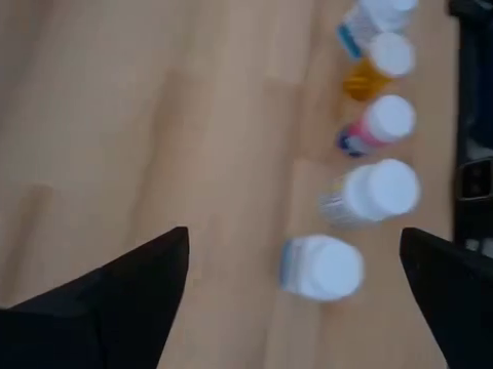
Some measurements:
### Scanning the camera image from right to left, does the white cap located at 391,47 show up earlier than the gripper? Answer in JSON.
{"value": "yes"}

### Reading the picture as a north-up map, is the white bottle located at 320,261 further south than the white cap located at 391,47? Answer in JSON.
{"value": "yes"}

### From the camera's perspective, if the gripper moves sideways to knock the white cap located at 391,47 aside, is the gripper side farthest from the white cap located at 391,47 its right or left? Answer in JSON.
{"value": "left"}

